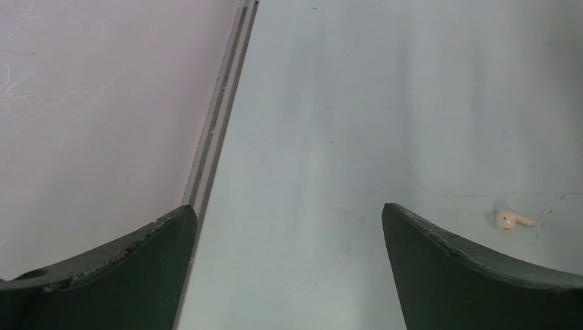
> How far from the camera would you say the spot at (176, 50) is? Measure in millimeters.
It's 439 mm away.
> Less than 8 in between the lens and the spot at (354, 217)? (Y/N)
N
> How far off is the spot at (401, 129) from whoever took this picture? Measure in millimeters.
372 mm from the camera.
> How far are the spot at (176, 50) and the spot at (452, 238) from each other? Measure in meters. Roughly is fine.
Close to 0.43 m.
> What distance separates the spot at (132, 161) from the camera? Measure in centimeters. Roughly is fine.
Estimated at 37 cm.
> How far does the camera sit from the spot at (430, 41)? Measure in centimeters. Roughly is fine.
41 cm, roughly.
